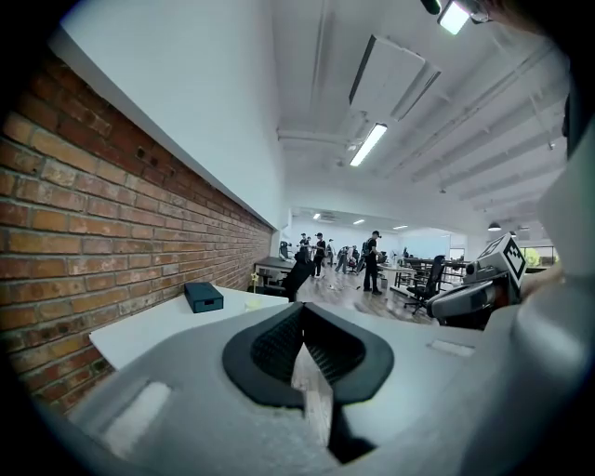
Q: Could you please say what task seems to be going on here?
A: No clear task is under way, as the gripper is holding nothing obvious while people stand around the room.
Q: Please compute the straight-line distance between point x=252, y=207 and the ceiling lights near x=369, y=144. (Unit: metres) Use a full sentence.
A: Taking depth into account, point x=252, y=207 and the ceiling lights near x=369, y=144 are 2.15 metres apart.
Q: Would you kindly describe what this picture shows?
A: A fisheye view past a gripper's dark jaws shows a large, bright room with a brick wall on the left, white tables, office chairs and several people standing in the background.
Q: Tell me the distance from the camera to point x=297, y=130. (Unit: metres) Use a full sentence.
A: The scene depth at point x=297, y=130 is 1.82 metres.
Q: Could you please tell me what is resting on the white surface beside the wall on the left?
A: A dark, box-shaped object
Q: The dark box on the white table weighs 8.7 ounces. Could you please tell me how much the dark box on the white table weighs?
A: The dark box weighs 8.7 ounces.
